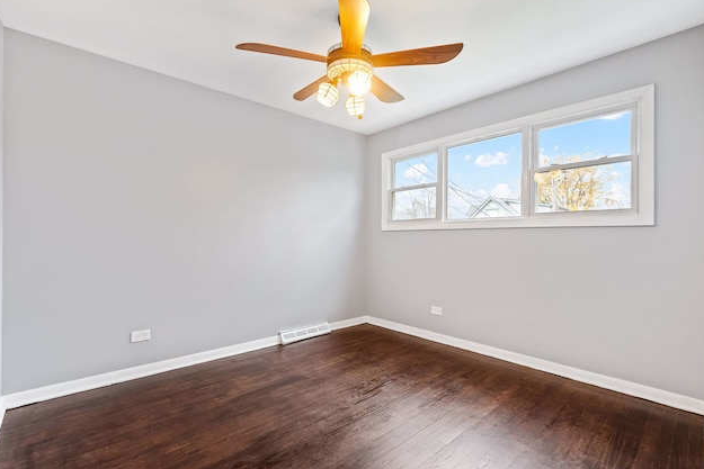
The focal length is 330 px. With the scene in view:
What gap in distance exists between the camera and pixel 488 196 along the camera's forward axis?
363cm

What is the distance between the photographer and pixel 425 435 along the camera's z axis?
2.08 meters

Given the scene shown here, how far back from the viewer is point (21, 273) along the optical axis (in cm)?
245

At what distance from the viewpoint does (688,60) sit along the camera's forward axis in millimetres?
2370

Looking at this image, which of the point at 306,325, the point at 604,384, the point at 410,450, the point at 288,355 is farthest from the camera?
the point at 306,325

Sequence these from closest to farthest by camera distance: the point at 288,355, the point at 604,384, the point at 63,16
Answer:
the point at 63,16, the point at 604,384, the point at 288,355

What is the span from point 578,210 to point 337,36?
251 cm

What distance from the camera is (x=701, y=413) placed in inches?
90.4

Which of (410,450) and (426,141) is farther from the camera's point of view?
(426,141)

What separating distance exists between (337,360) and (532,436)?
71.3 inches

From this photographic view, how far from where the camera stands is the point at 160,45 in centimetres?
262

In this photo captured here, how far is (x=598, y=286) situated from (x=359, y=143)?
132 inches

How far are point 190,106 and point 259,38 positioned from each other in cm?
115

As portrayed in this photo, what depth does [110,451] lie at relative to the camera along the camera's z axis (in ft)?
6.32

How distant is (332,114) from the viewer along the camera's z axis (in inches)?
160

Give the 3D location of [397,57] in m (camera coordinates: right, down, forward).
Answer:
(0.28, -1.11, 2.07)

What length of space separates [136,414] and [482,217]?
3.55 meters

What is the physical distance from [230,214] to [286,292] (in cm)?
114

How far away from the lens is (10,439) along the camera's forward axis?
2035 mm

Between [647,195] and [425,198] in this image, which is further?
[425,198]

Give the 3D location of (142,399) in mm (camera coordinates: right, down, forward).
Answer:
(-1590, 1256, 2527)

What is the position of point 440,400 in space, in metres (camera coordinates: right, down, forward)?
(0.68, 1.27, 2.52)

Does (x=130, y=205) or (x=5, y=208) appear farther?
(x=130, y=205)
